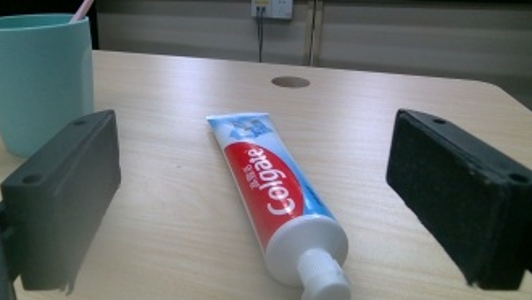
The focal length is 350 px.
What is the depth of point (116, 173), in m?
0.098
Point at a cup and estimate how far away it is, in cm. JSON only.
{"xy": [31, 49], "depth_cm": 23.5}
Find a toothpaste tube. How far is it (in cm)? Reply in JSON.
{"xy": [299, 231], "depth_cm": 14.8}
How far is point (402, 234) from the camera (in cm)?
19.4
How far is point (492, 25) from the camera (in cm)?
124.1
